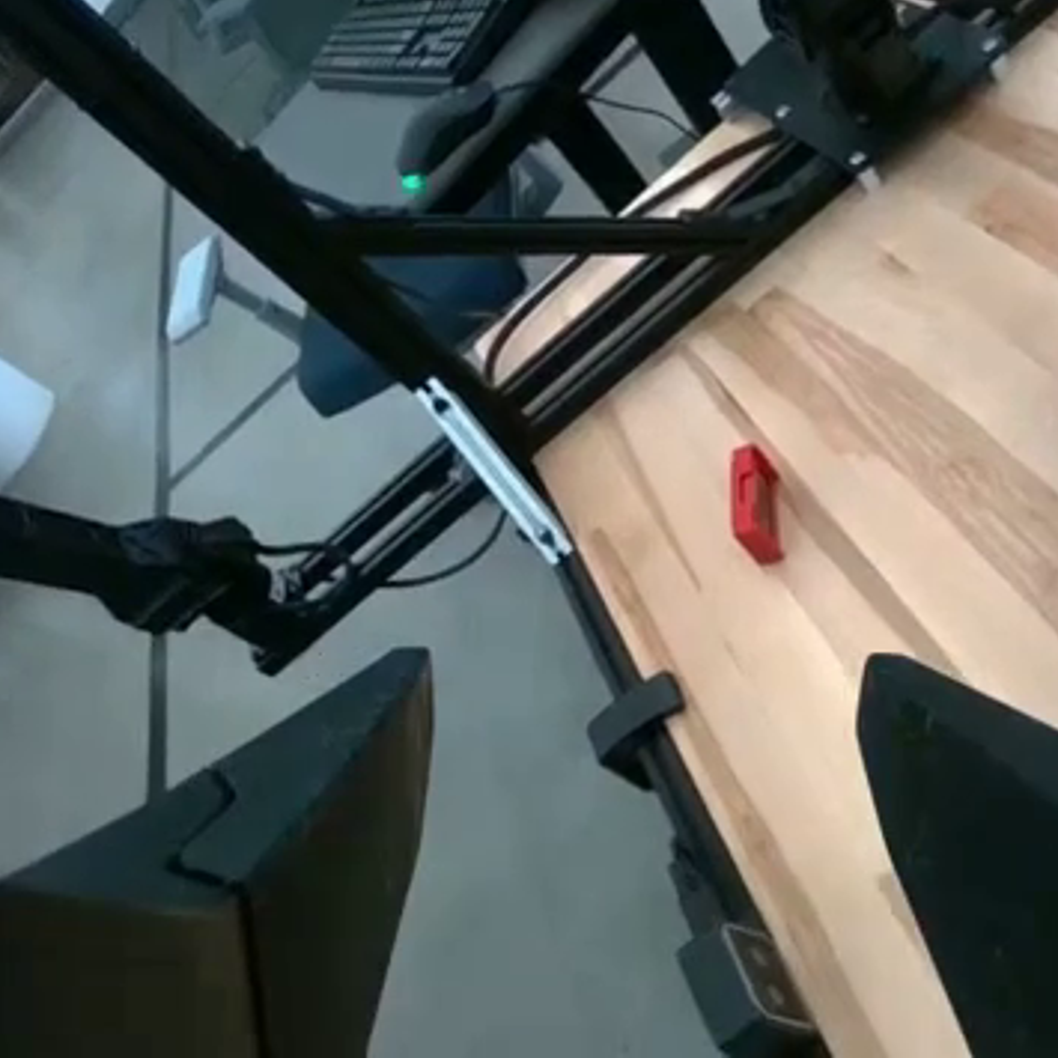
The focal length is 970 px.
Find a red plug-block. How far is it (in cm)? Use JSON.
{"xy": [752, 475], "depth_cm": 55.3}
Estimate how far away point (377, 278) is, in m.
0.624
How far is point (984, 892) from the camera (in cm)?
8.1
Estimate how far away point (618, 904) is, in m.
1.464
